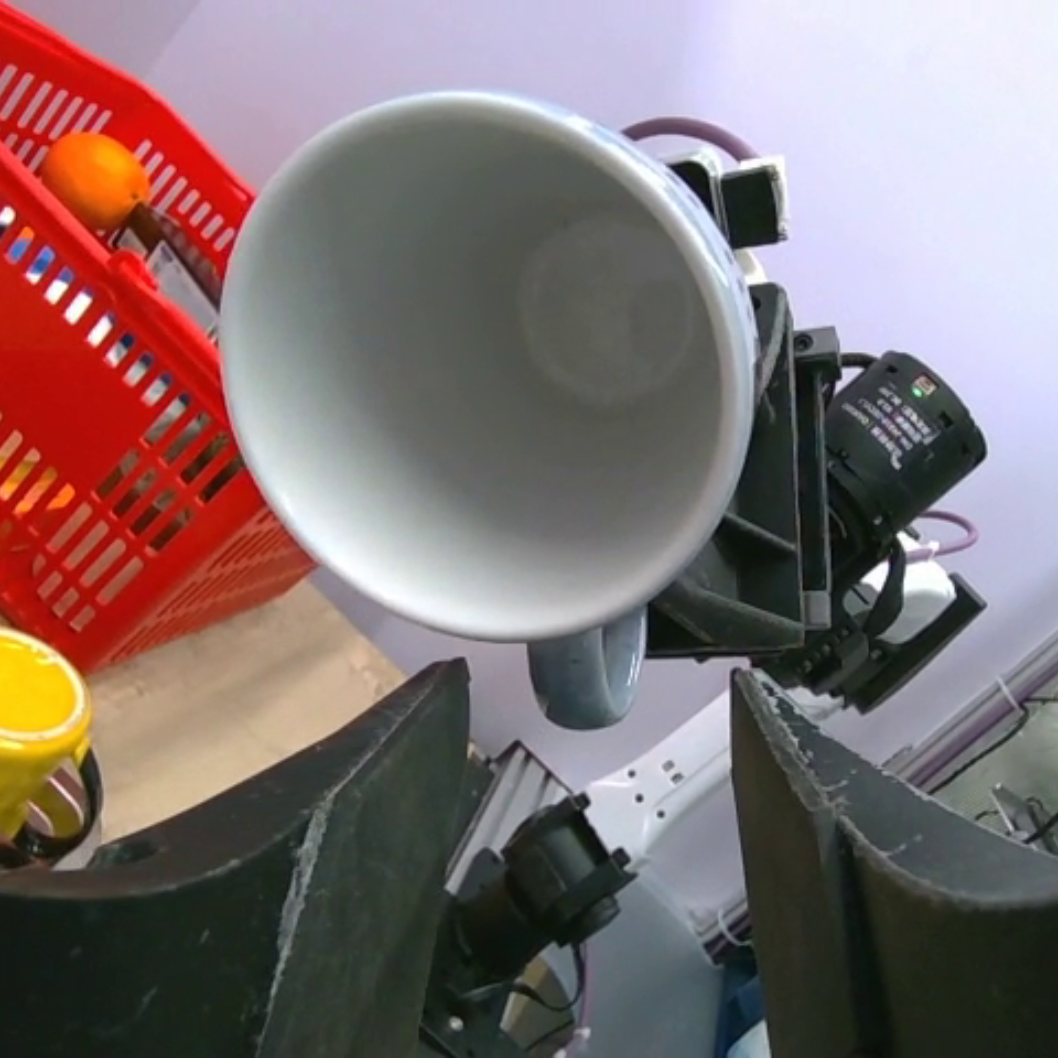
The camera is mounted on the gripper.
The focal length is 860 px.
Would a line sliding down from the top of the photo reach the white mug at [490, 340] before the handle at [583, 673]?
yes

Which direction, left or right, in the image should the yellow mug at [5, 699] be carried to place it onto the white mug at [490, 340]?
right

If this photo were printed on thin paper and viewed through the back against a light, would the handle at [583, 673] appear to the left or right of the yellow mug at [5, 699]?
left

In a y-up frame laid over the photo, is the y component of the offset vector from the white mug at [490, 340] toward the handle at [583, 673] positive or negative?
negative

